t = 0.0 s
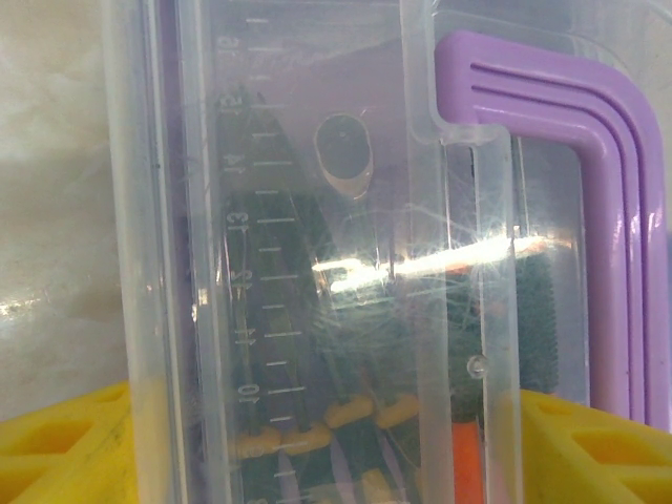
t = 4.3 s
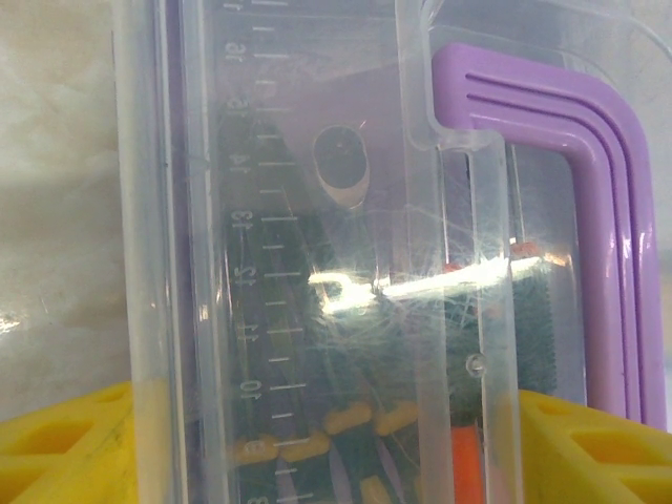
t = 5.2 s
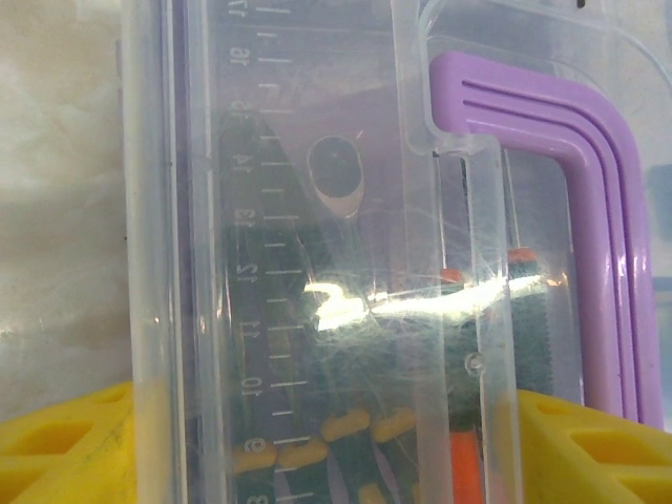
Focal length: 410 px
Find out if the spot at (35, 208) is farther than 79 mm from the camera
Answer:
Yes
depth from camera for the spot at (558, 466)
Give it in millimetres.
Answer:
68
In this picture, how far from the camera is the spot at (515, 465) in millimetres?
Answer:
84
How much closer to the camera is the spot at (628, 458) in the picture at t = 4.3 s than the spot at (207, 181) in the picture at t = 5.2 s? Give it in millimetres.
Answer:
25
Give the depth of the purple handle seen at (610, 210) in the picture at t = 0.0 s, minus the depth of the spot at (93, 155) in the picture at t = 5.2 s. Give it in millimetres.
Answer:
-71
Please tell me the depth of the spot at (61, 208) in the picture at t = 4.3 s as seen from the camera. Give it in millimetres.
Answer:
163
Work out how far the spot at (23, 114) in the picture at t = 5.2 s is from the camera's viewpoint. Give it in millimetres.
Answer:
153
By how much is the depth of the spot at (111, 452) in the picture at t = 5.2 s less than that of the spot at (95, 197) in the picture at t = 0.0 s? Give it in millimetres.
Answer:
98
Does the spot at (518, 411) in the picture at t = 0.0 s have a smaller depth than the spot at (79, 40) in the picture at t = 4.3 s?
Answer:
Yes
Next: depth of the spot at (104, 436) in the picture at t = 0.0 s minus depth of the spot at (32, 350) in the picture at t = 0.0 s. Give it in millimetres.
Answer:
-89
